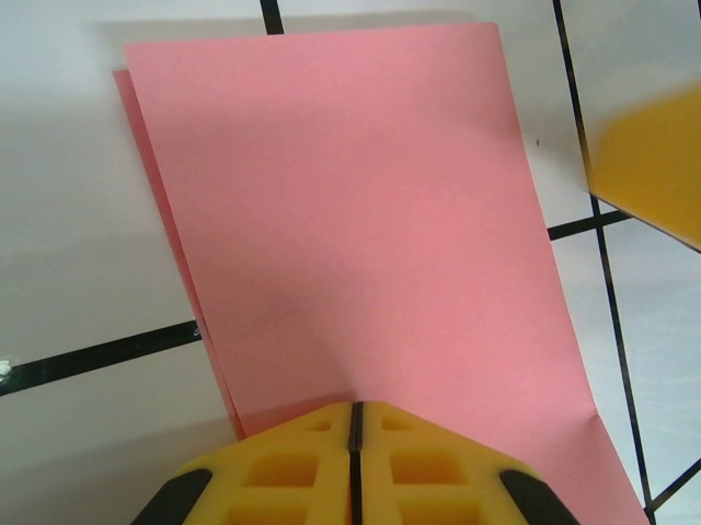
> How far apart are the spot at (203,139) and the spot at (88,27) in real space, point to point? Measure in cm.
2.6 centimeters
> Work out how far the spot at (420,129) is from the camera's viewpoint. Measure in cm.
10.7 centimeters
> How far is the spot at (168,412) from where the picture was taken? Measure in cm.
7.8 centimeters
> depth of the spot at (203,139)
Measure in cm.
8.3 centimeters
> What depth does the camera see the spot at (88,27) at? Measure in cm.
7.5 centimeters
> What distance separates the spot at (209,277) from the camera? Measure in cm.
8.3 centimeters
